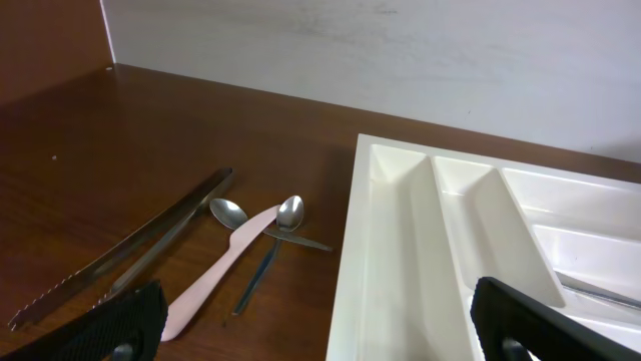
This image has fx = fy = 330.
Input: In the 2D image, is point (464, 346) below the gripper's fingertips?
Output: yes
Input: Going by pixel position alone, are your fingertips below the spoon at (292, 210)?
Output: yes
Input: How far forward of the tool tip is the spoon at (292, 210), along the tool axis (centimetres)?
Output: 21.3 centimetres
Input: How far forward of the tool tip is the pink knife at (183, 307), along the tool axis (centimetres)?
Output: 11.1 centimetres
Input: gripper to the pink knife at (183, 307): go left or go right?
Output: left
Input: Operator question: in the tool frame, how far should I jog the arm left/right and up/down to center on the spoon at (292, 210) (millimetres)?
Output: 29 millimetres to the left / 99 millimetres down
